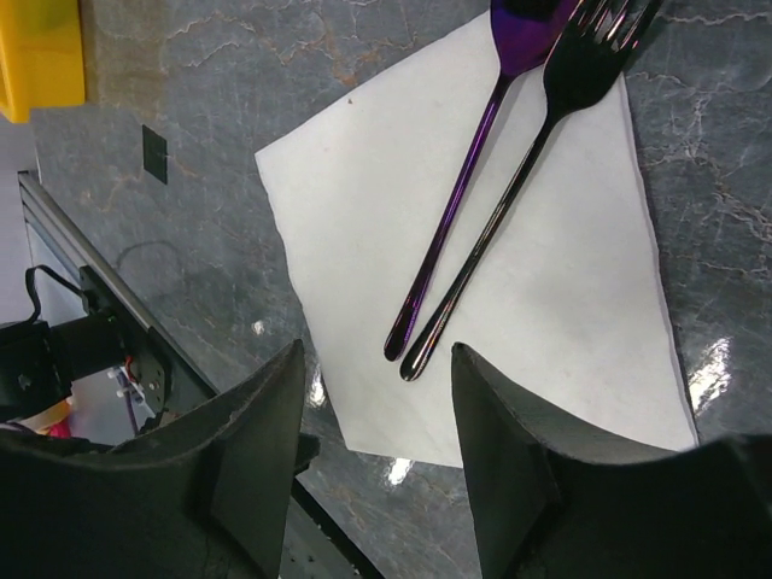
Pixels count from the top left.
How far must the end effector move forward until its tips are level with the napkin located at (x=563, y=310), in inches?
1.4 inches

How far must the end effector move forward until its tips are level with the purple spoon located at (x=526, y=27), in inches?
3.5 inches

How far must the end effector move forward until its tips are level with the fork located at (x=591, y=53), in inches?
3.2 inches

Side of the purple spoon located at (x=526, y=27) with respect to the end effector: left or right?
Right

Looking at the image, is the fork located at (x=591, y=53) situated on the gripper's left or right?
Right

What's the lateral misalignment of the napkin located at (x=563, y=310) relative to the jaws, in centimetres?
Right 7.5 centimetres

